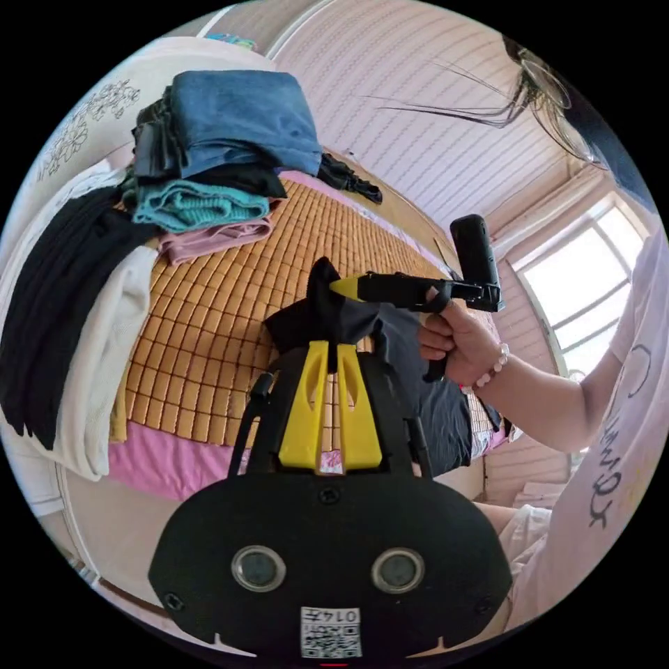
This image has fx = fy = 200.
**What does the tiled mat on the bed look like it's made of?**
It seems to be made of small pieces of bamboo or wood joined together.

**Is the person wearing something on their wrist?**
Yes, there is a beaded bracelet on their wrist.

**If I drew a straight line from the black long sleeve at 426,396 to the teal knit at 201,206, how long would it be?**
65 cm

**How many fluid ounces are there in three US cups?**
Three US cups hold 24 US fluid ounces.

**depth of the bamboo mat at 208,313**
29 cm

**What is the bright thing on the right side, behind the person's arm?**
A window

